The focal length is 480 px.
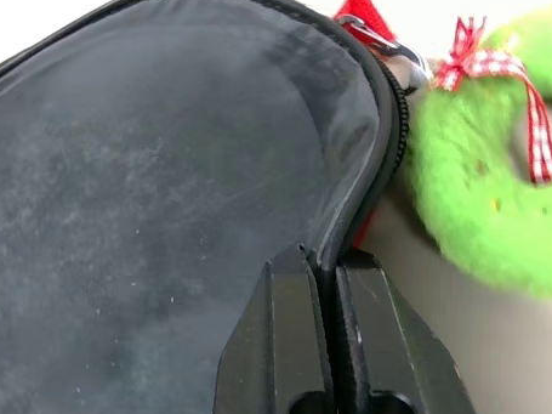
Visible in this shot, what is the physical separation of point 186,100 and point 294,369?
0.102 m

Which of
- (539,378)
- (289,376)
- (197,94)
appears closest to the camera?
(289,376)

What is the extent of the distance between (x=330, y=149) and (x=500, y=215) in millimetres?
41

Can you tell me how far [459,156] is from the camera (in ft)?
0.352

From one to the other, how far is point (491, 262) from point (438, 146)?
0.029 meters

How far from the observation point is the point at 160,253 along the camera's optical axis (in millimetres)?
120

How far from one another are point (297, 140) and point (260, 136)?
11 millimetres

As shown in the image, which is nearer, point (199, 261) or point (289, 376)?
point (289, 376)

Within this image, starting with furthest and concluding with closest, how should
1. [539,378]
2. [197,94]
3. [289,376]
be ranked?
[197,94]
[539,378]
[289,376]

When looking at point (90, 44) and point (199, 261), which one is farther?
point (90, 44)

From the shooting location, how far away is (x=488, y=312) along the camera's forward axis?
11.4 cm

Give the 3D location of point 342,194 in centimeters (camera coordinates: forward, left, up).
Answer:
(10.2, -1.4, 0.3)

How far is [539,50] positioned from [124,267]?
4.67 inches

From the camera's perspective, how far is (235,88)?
5.49 inches

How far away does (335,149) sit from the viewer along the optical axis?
11.4 cm

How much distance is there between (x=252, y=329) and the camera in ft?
0.231

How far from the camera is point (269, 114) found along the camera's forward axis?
130 mm

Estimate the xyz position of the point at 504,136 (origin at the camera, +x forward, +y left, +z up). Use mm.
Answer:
(112, -53, 16)

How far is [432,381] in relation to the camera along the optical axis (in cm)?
6.3

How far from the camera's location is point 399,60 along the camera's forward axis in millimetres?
143

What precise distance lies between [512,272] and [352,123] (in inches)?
1.93

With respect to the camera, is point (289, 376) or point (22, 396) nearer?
point (289, 376)

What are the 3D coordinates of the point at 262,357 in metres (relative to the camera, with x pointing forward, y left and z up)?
(0.066, 0.002, -0.021)
